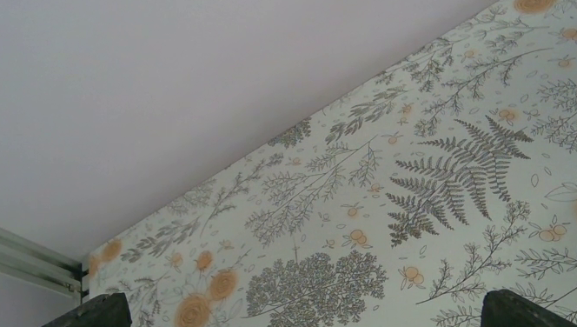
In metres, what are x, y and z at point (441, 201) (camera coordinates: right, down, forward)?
(0.134, 0.033, 0.327)

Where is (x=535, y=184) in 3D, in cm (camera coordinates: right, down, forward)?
(20.4, 1.7, 30.3)

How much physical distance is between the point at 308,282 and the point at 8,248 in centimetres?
34.1

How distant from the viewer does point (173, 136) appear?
0.426 metres

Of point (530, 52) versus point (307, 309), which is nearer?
point (307, 309)

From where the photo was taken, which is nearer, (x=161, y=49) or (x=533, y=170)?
(x=533, y=170)

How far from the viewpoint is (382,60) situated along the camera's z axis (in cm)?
45.7

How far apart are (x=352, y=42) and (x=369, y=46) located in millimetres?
25

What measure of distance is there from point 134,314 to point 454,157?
358mm

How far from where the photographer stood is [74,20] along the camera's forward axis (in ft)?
1.044

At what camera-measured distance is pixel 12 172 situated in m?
0.384

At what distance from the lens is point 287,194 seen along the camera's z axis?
0.400 metres

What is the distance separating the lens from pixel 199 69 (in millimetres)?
385

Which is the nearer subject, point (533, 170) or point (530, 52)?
point (533, 170)

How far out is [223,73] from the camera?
1.305 ft

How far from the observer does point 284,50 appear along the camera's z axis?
404mm

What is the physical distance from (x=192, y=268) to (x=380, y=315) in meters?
0.201
